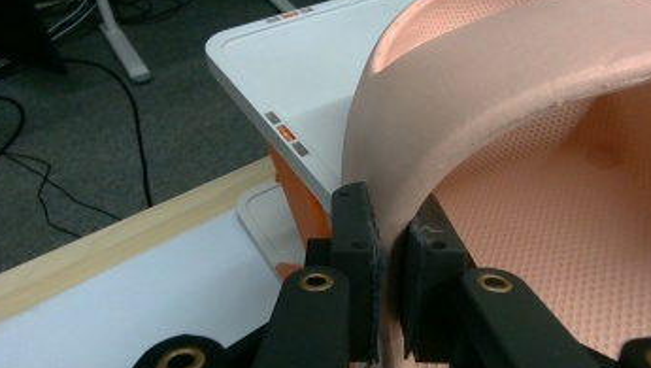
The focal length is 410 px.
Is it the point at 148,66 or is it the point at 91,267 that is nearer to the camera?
the point at 91,267

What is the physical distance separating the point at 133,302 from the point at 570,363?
0.335 m

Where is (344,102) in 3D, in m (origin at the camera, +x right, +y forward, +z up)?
(0.011, 0.225, 0.044)

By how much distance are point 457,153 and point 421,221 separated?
0.053ft

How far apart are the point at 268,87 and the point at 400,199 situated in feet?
0.528

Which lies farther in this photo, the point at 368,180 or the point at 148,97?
the point at 148,97

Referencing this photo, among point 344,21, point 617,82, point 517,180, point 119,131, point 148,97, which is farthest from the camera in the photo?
point 148,97

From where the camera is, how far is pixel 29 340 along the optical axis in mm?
303

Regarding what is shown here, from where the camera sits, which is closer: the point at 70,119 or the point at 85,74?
the point at 70,119

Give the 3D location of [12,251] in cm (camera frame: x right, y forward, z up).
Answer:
(-81.5, 109.5, -17.7)

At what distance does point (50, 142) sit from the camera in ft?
4.426

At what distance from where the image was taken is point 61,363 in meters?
0.294

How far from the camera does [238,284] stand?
0.338m

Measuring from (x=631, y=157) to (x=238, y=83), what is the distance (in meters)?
0.195

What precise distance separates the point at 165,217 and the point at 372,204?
1.132 ft

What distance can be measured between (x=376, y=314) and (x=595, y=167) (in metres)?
0.155

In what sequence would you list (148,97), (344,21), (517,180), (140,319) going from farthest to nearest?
(148,97)
(140,319)
(344,21)
(517,180)

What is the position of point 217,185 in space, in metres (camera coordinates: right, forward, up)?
(-0.111, 0.430, -0.002)

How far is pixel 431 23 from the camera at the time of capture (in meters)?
0.169

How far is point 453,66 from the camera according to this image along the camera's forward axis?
0.093 metres

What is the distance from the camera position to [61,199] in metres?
1.213

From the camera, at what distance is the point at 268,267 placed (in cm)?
34.9

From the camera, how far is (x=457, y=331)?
0.243 feet
